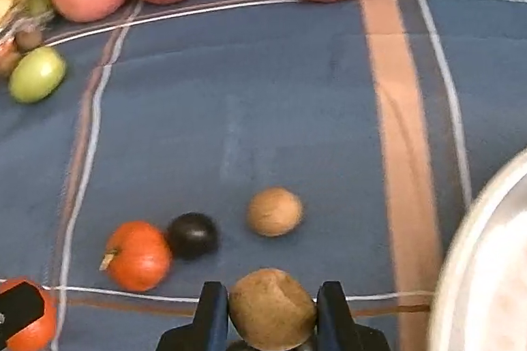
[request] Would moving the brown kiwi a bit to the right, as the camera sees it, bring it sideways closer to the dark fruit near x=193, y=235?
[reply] no
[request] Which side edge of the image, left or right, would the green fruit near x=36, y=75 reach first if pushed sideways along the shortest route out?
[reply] left
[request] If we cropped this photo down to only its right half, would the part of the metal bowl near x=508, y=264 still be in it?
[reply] yes
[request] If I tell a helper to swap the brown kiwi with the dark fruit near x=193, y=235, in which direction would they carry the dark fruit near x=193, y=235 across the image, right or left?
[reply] right
